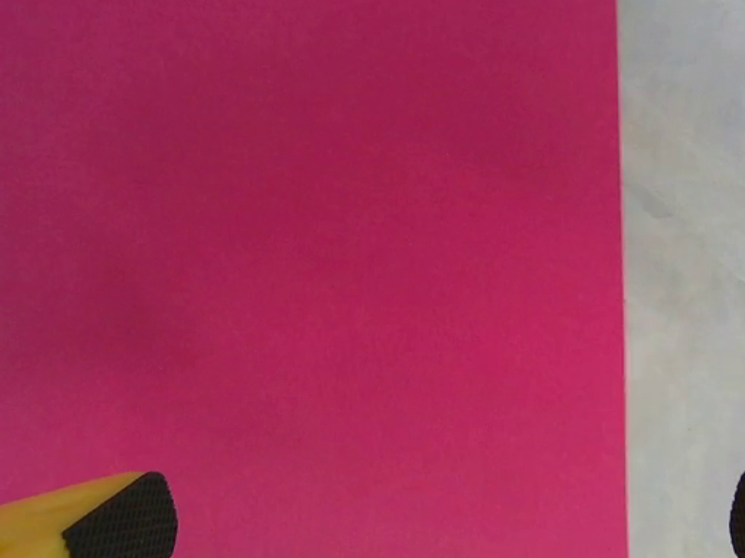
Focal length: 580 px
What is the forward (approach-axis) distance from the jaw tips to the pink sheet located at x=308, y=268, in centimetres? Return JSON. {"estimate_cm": 4.6}
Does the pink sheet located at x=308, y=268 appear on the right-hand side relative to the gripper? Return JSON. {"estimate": false}
